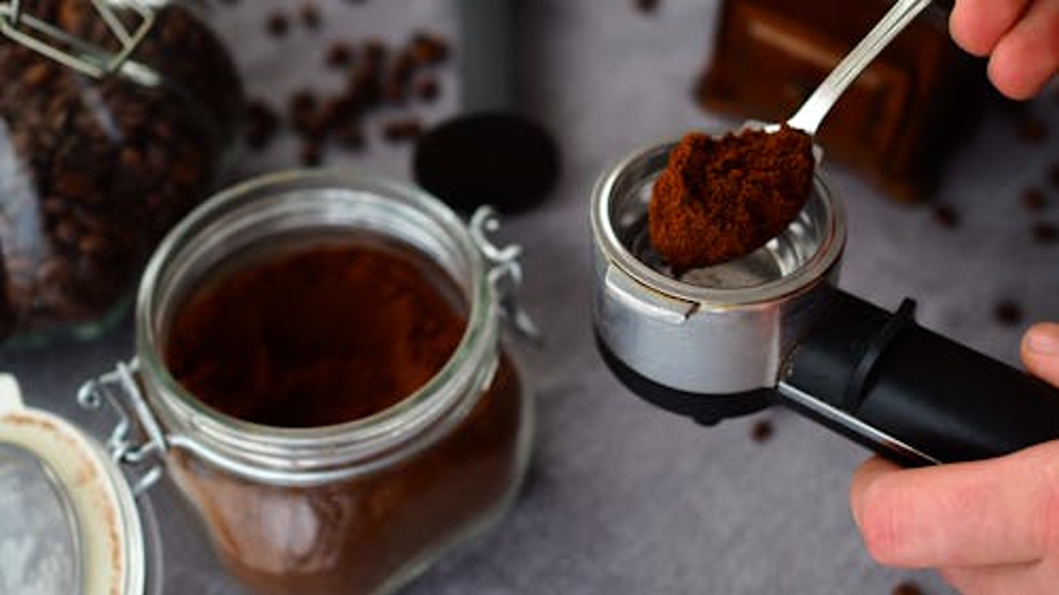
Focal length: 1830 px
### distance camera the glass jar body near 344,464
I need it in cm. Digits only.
48.1

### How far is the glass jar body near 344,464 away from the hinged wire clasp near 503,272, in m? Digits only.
0.077

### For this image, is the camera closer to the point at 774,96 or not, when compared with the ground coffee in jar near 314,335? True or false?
false

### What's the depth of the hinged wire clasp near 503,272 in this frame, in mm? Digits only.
521

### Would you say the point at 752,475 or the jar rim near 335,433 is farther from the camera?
point at 752,475

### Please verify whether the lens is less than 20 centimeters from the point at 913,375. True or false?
false

